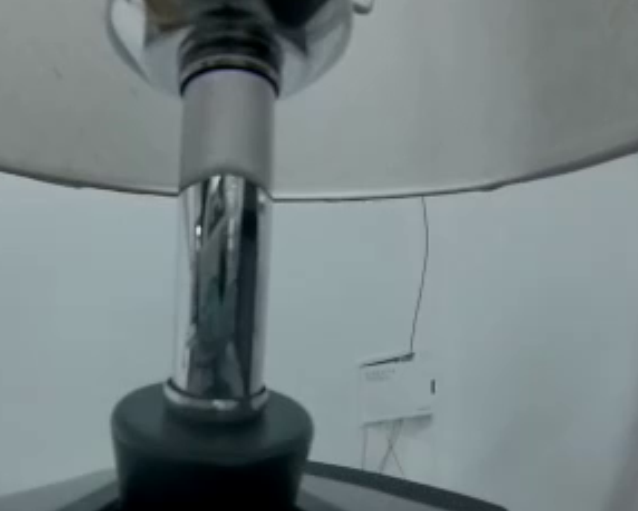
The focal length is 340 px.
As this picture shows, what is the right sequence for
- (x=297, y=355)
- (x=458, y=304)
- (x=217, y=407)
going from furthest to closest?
(x=458, y=304), (x=297, y=355), (x=217, y=407)

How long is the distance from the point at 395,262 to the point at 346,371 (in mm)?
385

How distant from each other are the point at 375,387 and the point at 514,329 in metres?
0.439

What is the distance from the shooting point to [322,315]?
3.170ft

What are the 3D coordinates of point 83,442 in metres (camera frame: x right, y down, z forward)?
(-0.522, 0.434, 0.566)

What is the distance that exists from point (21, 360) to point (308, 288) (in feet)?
2.497

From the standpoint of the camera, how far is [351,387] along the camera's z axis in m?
0.987

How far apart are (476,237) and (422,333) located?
341mm

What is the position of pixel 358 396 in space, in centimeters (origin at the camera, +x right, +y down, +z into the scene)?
(13.3, 41.8, 99.6)

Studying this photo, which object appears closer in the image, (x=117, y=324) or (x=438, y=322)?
(x=117, y=324)

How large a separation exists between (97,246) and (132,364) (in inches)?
11.79

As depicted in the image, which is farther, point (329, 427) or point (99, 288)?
point (329, 427)

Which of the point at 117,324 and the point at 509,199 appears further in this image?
the point at 509,199

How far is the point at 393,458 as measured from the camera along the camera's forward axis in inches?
39.60

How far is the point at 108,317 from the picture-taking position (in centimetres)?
65.5

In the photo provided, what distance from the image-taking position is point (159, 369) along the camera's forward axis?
0.717m

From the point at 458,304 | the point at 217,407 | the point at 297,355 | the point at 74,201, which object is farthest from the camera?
the point at 458,304

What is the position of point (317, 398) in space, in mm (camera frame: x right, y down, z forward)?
(11, 403, 924)

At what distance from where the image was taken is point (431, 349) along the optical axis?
110.7 cm

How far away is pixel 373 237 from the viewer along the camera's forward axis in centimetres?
110.1

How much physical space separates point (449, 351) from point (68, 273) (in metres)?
1.111

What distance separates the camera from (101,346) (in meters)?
0.634

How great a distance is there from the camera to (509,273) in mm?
989
